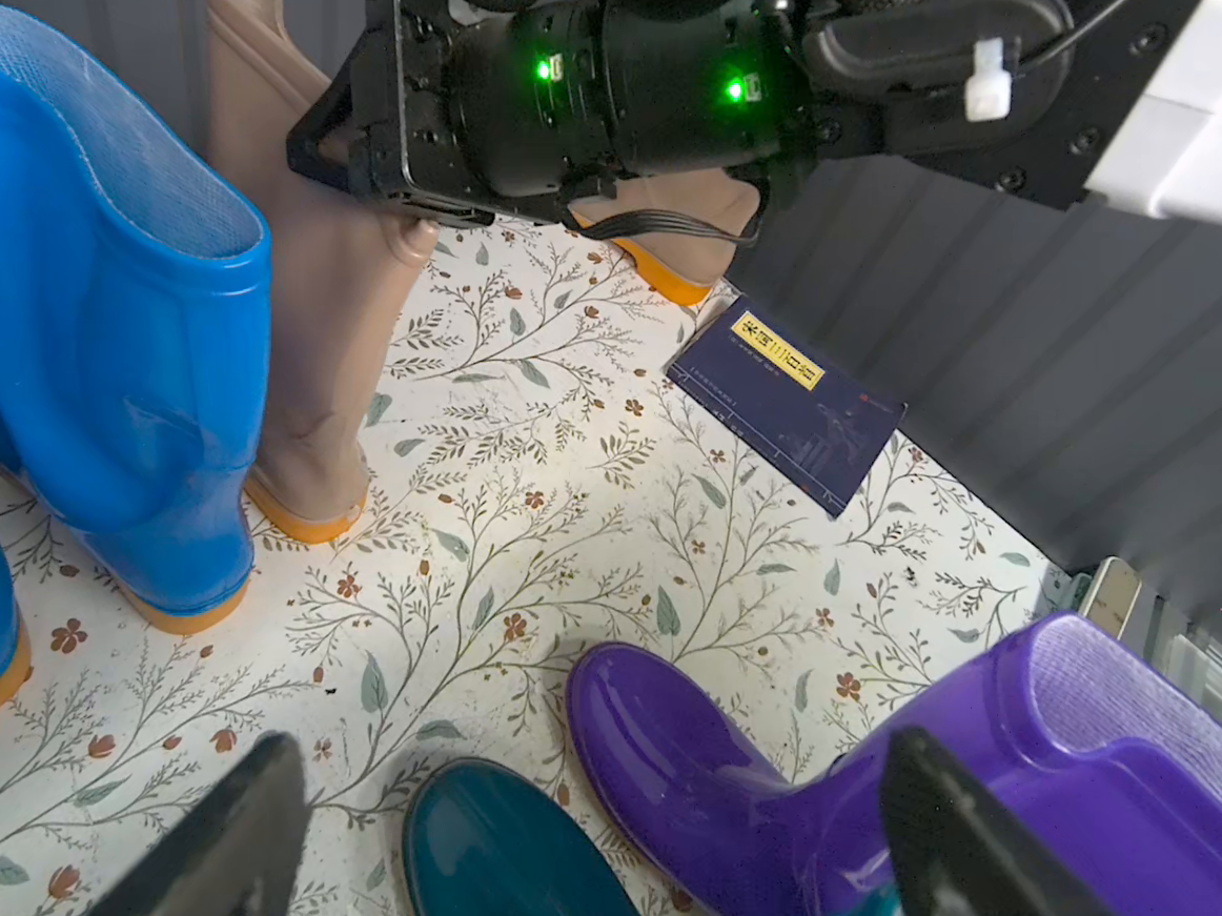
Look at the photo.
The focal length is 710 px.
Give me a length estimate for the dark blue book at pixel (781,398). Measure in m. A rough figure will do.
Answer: 0.18 m.
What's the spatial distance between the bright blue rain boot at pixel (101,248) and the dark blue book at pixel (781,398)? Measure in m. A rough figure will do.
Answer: 0.53 m.
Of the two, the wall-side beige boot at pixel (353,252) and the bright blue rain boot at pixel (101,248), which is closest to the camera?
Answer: The bright blue rain boot.
